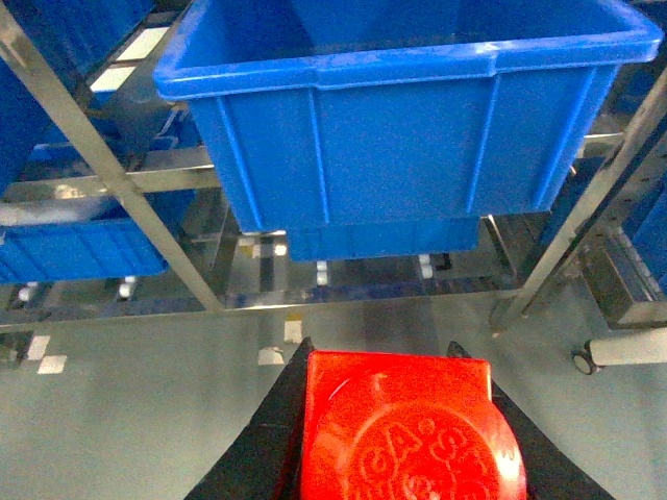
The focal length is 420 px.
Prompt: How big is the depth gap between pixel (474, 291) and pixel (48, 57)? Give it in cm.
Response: 46.7 centimetres

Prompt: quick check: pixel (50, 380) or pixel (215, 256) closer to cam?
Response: pixel (215, 256)

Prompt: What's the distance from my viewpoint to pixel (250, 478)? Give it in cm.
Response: 5.9 centimetres

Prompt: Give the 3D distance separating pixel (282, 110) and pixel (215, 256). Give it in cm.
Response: 63.0 centimetres

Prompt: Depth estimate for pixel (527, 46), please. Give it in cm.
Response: 28.4 centimetres

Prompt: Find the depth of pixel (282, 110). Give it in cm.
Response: 31.3 centimetres

